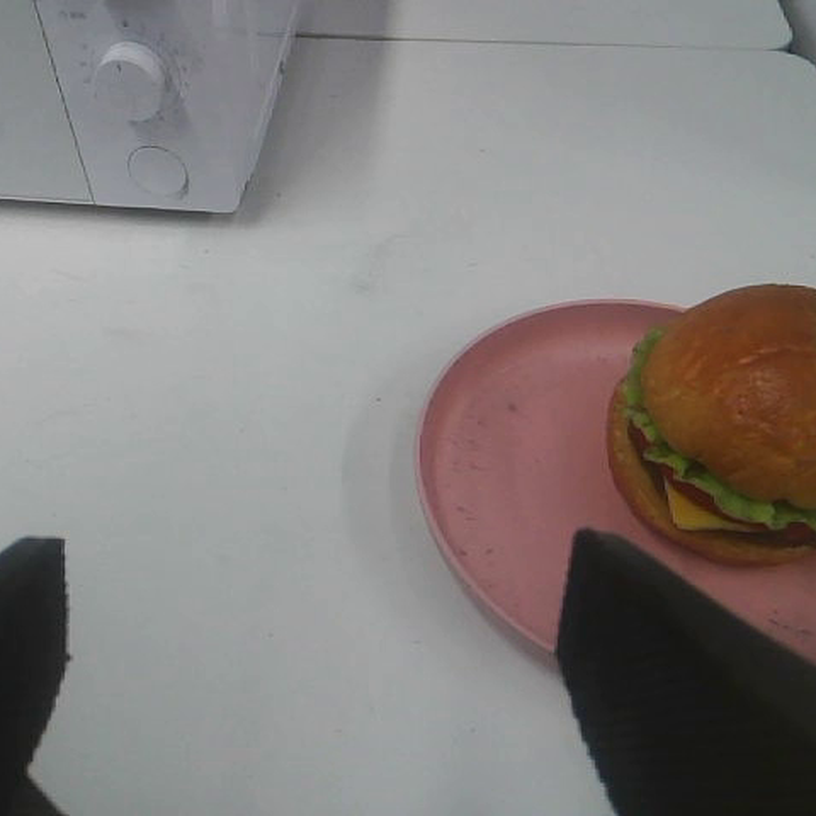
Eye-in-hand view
How much more must the gripper move forward for its fingers to be level with the burger near (748, 427)?
185 mm
left shift needed to align gripper with the burger near (748, 427)? Answer yes or no.
no
